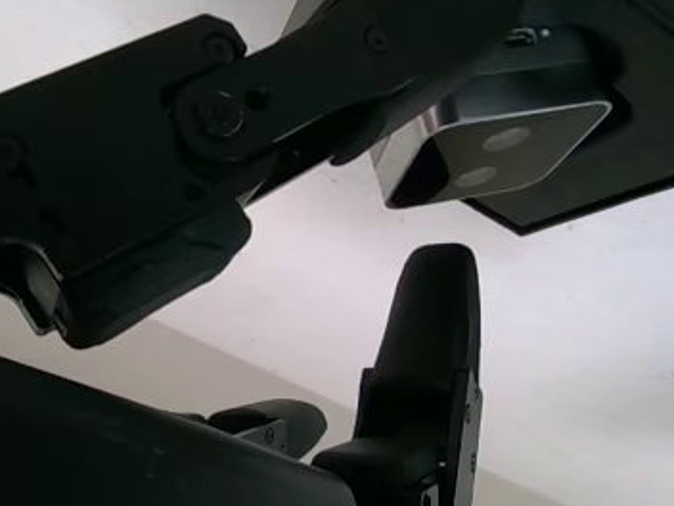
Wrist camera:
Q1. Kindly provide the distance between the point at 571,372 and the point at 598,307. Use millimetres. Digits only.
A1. 97

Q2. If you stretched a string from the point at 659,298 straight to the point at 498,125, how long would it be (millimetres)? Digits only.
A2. 195

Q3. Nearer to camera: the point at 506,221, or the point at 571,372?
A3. point at 506,221

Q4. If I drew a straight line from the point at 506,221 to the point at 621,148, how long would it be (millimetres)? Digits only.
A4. 52

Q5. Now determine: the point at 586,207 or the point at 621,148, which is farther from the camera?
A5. point at 586,207

